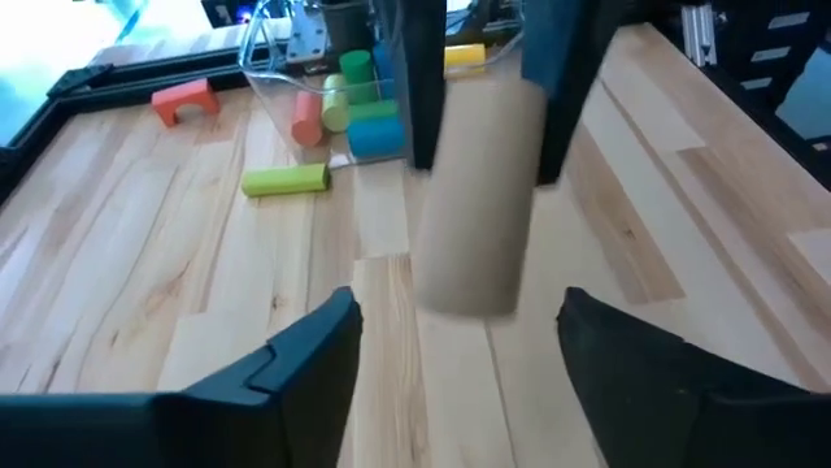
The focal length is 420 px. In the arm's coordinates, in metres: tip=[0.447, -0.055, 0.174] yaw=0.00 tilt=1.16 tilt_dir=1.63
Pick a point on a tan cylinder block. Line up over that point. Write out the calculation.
Tan cylinder block: at (474, 207)
Going straight down, the gripper lands at: (458, 311)
Gap right in the image ≈ 0.007 m
Gap up in the image ≈ 0.015 m
Image right, in the arm's axes = (cos(yaw), sin(yaw)) = (cos(0.00), sin(0.00)) = (1.000, 0.000)
Image up, in the arm's axes = (-sin(yaw), cos(yaw)) = (0.000, 1.000)
Move = gap right × image right + gap up × image up = 0.007 × (1.000, 0.000) + 0.015 × (0.000, 1.000) = (0.007, 0.015) m
New position = tip + move = (0.447, -0.055) + (0.007, 0.015) = (0.454, -0.040) m
Distance to move = √(0.007² + 0.015²) = 0.017 m
Lined up before the move (within 0.02 m)? 0.017 < 0.02, so yes
